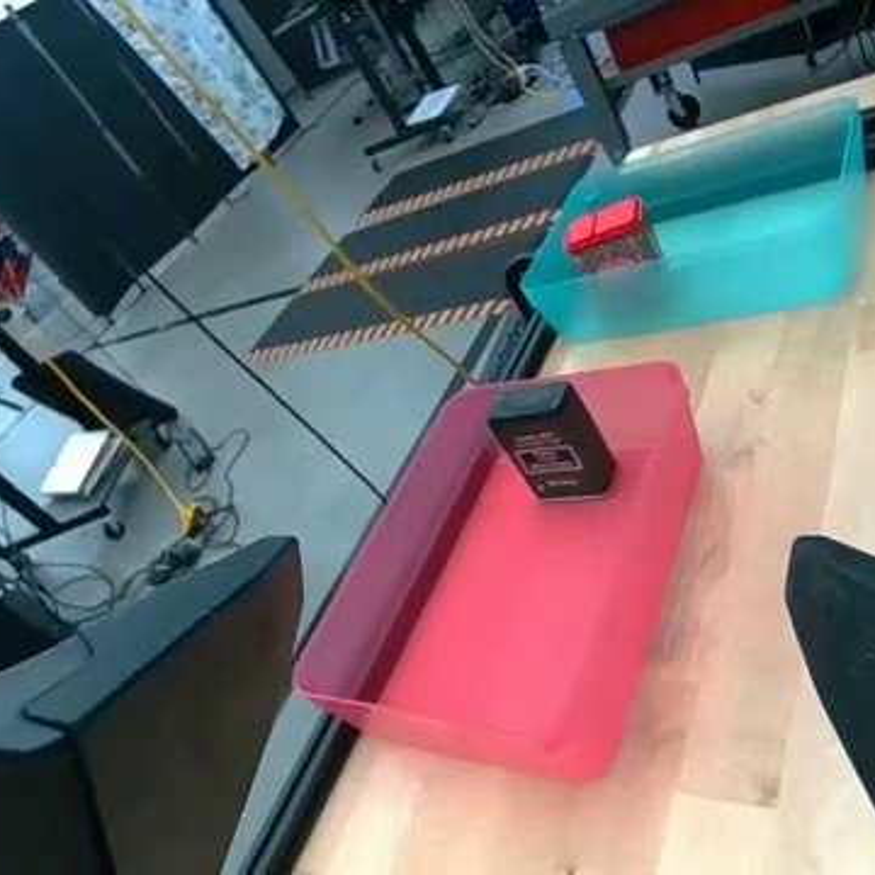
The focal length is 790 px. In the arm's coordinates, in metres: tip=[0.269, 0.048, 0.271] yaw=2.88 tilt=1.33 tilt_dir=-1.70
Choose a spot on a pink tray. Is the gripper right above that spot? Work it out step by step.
Pink tray: pixel (475, 655)
Spot straight below the gripper: below the image
Offset right in the image ≈ -0.154 m
Offset up in the image ≈ 0.243 m
Image right, in the arm's axes = (cos(yaw), sin(yaw)) = (cos(2.88), sin(2.88)) = (-0.966, 0.259)
Image up, in the arm's axes = (-sin(yaw), cos(yaw)) = (-0.259, -0.966)
Move = offset right × image right + offset up × image up = -0.154 × (-0.966, 0.259) + 0.243 × (-0.259, -0.966) = (0.086, -0.275) m
Goal = tip + move = (0.269, 0.048) + (0.086, -0.275) = (0.355, -0.227) m
Length of the move = √(0.086² + (-0.275)²) = 0.288 m
Lined up (within 0.02 m)? 0.288 ≥ 0.02, so no
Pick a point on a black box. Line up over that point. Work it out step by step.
Black box: pixel (540, 416)
Spot straight below the gripper: below the image
Offset right in the image ≈ -0.066 m
Offset up in the image ≈ 0.338 m
Image right, in the arm's axes = (cos(yaw), sin(yaw)) = (cos(2.88), sin(2.88)) = (-0.966, 0.259)
Image up, in the arm's axes = (-sin(yaw), cos(yaw)) = (-0.259, -0.966)
Move = offset right × image right + offset up × image up = -0.066 × (-0.966, 0.259) + 0.338 × (-0.259, -0.966) = (-0.024, -0.344) m
Goal = tip + move = (0.269, 0.048) + (-0.024, -0.344) = (0.245, -0.296) m
Length of the move = √((-0.024)² + (-0.344)²) = 0.345 m
Lined up already (within 0.02 m)? 0.345 ≥ 0.02, so no
